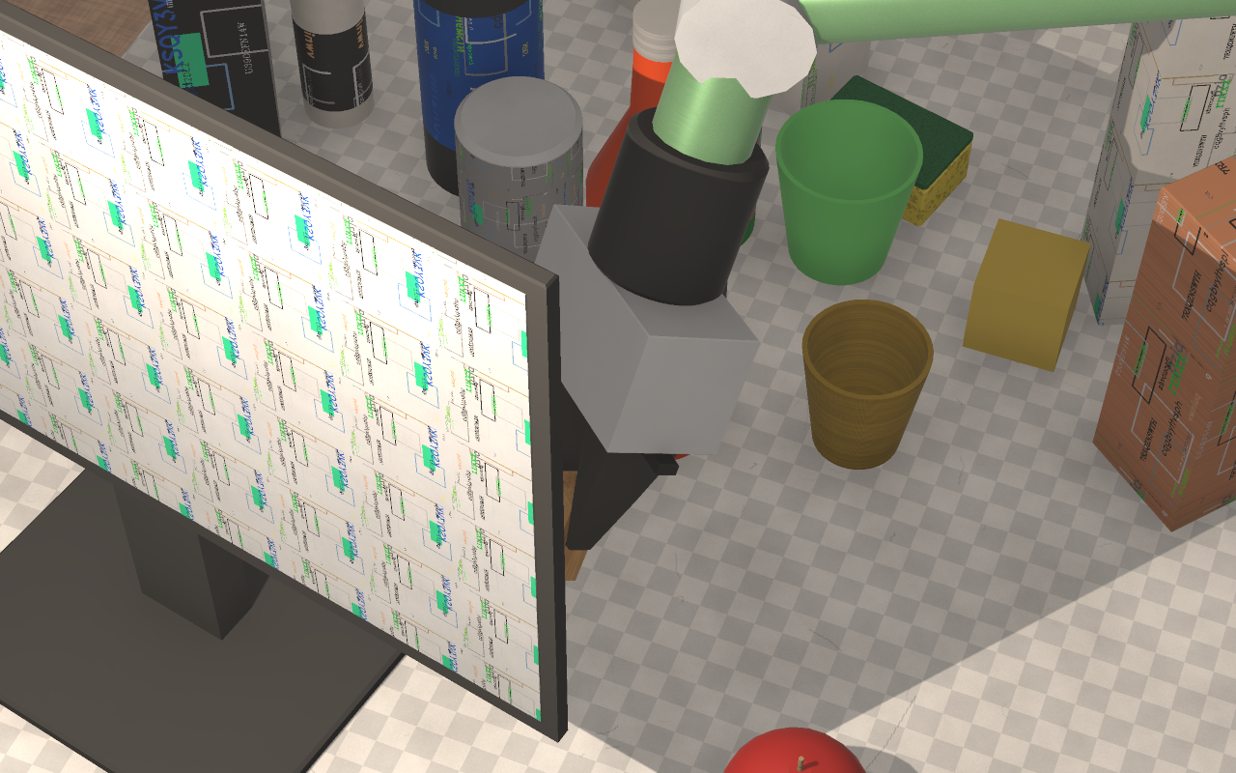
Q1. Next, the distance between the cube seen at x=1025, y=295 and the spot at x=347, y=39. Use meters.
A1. 0.44

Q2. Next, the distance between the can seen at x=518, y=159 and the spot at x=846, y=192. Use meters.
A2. 0.23

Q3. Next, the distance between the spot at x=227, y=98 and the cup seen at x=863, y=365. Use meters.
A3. 0.41

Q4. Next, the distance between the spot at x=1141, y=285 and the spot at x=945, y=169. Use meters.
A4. 0.23

